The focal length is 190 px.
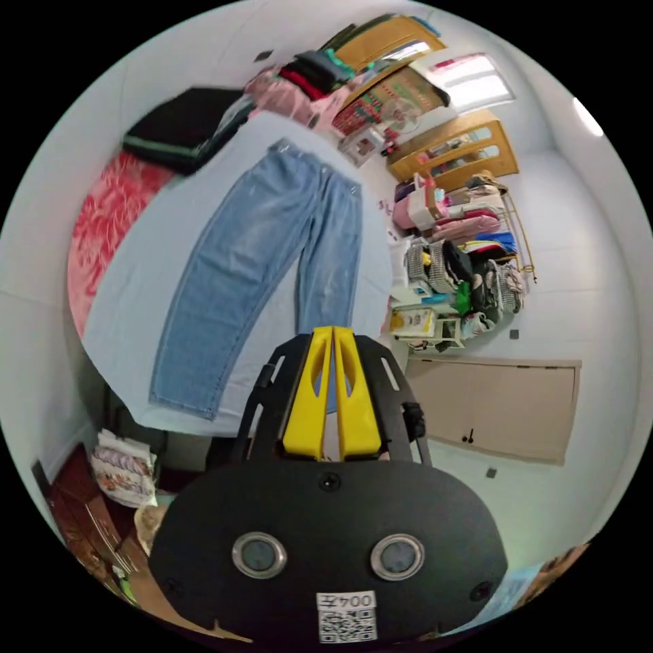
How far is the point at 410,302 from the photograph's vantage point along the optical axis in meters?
2.019

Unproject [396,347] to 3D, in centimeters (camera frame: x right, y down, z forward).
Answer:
(90.3, 20.5, 252.6)

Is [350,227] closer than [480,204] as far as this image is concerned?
Yes

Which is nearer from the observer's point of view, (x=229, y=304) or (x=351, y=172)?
(x=229, y=304)

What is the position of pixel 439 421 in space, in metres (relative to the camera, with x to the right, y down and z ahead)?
(1.436, 1.183, 2.141)

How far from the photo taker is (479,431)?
1702 millimetres

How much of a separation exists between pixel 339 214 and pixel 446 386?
95.05 inches

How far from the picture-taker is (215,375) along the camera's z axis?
0.505m

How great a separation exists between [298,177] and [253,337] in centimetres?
67.4

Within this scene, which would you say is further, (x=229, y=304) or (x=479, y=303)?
(x=479, y=303)

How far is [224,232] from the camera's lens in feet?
1.657

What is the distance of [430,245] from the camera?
5.593 ft

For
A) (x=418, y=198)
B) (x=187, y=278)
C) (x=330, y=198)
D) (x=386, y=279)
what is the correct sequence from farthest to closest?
(x=418, y=198), (x=386, y=279), (x=330, y=198), (x=187, y=278)

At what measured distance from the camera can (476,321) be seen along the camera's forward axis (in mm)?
1734

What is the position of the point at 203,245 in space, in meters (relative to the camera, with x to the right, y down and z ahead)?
(-0.390, -0.265, 0.470)

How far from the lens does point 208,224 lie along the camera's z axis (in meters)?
0.473

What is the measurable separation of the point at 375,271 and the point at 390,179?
10.015 ft

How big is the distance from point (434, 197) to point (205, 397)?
3.121 metres

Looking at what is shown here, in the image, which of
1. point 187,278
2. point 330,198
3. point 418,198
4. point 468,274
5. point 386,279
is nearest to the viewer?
point 187,278

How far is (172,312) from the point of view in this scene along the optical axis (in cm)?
43.0

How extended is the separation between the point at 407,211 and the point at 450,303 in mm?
1553

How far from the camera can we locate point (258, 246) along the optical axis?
577 millimetres

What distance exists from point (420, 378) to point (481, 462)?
1465 millimetres
